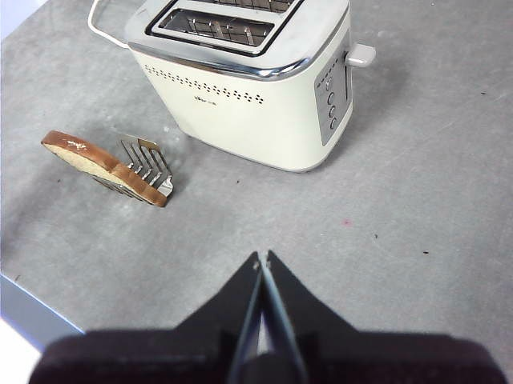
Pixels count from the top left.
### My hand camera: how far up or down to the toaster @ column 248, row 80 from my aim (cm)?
4.6 centimetres up

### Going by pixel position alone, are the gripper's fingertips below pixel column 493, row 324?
No

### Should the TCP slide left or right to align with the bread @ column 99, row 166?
Left

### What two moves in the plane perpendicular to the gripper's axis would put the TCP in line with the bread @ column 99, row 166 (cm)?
17.1 centimetres to the left and 4.1 centimetres down

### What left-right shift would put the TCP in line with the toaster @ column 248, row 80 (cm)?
1.4 centimetres to the left

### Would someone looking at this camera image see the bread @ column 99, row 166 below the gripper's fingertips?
No

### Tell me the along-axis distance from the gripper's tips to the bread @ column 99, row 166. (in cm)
25.9 centimetres

